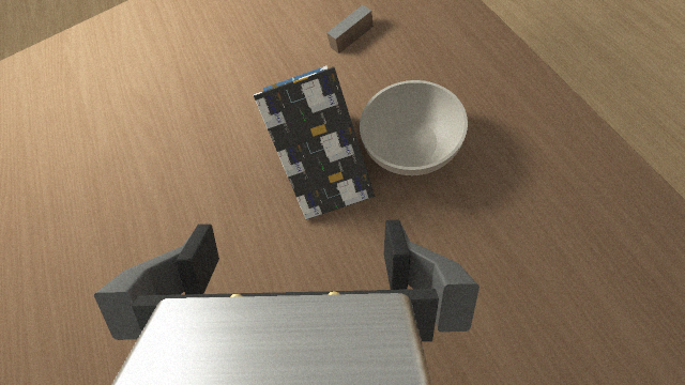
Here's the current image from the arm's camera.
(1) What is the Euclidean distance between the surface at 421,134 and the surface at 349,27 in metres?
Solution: 0.172 meters.
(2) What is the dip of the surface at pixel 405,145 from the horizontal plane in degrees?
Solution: 0°.
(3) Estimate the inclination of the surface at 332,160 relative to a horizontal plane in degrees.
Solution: 51°.
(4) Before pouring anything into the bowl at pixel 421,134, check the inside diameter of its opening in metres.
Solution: 0.101 meters.
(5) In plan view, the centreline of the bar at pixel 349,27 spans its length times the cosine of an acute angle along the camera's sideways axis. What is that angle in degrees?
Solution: 41°.
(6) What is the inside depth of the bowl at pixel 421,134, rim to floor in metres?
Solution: 0.038 meters.
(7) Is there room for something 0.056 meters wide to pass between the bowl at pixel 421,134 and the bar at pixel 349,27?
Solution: Yes.
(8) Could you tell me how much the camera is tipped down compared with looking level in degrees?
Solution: 65°.
